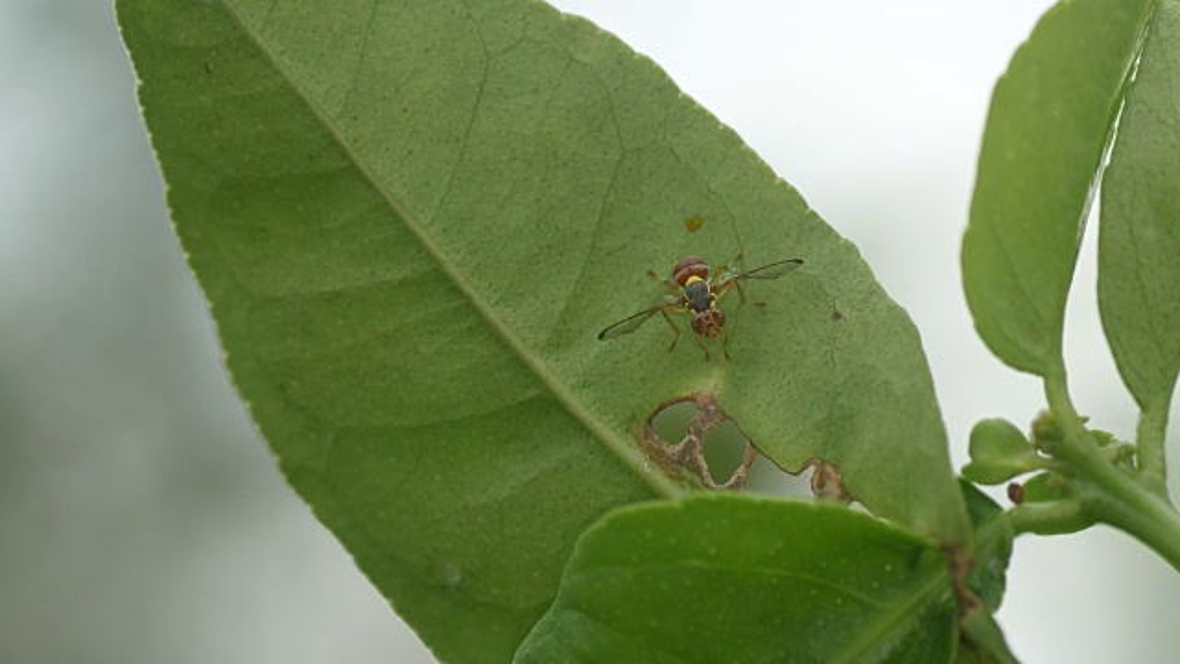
how long is the thing, the oriental fruit fly
Answer in cm. Number only.
Answer:
1.4
How far away does the oriental fruit fly sit from the point where this was shot (cm)? Number only.
Answer:
17.4
